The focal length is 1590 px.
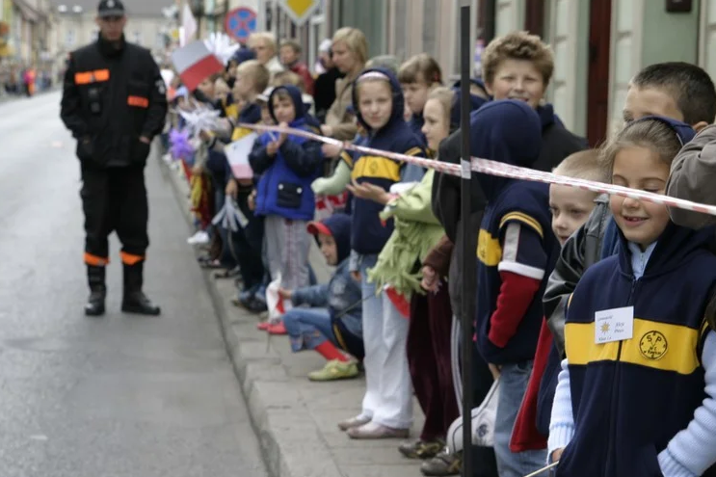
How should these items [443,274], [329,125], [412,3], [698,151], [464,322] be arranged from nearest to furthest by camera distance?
1. [698,151]
2. [464,322]
3. [443,274]
4. [329,125]
5. [412,3]

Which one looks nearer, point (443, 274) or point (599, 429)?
point (599, 429)

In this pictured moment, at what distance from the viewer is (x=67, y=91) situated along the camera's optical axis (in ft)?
34.9

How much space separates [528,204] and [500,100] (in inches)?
17.3

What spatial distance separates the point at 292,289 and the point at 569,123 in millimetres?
5549

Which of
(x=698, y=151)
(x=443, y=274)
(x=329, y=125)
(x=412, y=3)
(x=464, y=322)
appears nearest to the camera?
(x=698, y=151)

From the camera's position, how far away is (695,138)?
306cm

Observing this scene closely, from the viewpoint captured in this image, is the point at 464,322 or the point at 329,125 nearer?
the point at 464,322

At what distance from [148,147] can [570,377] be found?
7.52m

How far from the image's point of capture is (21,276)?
12.9 meters

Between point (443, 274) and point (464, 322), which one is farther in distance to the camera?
point (443, 274)

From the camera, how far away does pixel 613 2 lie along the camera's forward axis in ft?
41.4

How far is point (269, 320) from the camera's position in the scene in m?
9.18

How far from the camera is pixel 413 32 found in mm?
22306

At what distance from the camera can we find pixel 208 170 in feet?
40.1

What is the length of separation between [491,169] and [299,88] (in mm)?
5517

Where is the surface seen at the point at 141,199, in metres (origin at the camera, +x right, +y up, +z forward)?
(-1.50, 0.27, 10.95)

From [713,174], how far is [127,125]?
809 centimetres

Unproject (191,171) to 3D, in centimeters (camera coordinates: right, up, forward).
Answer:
(-148, 60, 1403)

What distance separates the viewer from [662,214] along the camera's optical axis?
3.43 metres

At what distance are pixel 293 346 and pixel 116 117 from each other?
10.1 feet

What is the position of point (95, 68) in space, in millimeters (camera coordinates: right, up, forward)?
(-1764, 1141, 10636)

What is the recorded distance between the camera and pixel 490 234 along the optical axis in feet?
16.1
